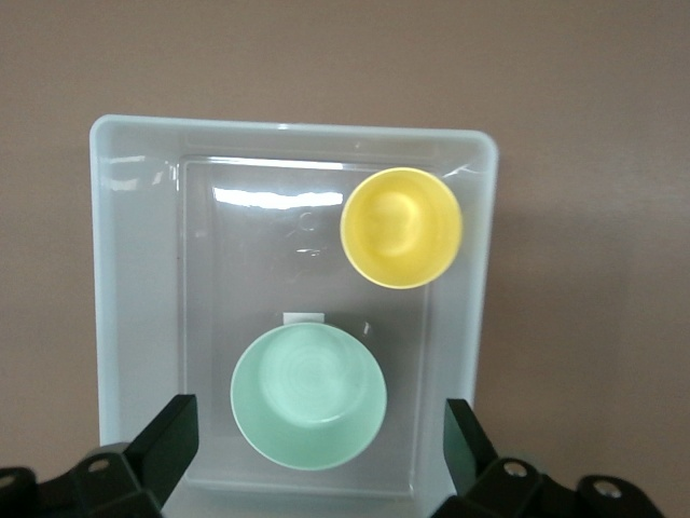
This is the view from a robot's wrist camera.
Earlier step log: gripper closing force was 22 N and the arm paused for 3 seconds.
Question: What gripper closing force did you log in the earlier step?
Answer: The logged gripper closing force was 22 N.

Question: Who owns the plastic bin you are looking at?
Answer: Can't tell from the photo

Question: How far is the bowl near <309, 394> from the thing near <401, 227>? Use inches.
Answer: About 6.5 in.

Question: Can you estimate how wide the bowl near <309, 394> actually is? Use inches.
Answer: About 4.8 in.

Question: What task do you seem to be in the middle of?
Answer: Picking or placing dishes in a bin

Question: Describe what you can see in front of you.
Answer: A translucent plastic bin sits on a plain brown surface. Inside it are a yellow round container and a light green bowl, both looking empty. Two black gripper fingers reach in from the bottom corners of the view.

